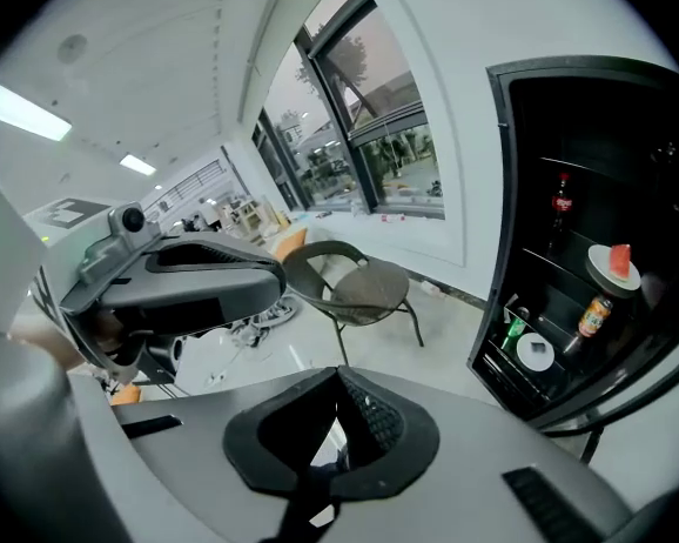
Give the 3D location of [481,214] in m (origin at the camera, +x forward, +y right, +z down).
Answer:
(0.616, 0.589, -0.246)

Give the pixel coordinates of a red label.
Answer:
[559,201]

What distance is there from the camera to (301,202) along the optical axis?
276.7 centimetres

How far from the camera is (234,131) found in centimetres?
250.1

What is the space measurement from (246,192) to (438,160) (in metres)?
4.501

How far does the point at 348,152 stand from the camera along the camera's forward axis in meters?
1.313

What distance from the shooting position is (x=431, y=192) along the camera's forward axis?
115.4cm

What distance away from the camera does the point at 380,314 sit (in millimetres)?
646

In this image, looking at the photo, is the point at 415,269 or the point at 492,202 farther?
the point at 415,269

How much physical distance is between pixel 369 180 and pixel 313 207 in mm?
1411

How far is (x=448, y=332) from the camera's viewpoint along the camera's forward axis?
847 millimetres

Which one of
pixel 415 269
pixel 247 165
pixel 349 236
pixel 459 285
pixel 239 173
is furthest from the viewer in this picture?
pixel 239 173

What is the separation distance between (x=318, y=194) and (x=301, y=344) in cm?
203.8

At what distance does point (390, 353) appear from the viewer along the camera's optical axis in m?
0.885

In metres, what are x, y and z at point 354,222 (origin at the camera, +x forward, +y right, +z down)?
(1.614, 0.136, -0.451)

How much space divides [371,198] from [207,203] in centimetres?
416.3

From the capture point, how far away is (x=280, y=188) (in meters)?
3.206

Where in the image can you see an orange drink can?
(595, 316)

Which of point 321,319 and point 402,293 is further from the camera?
point 321,319
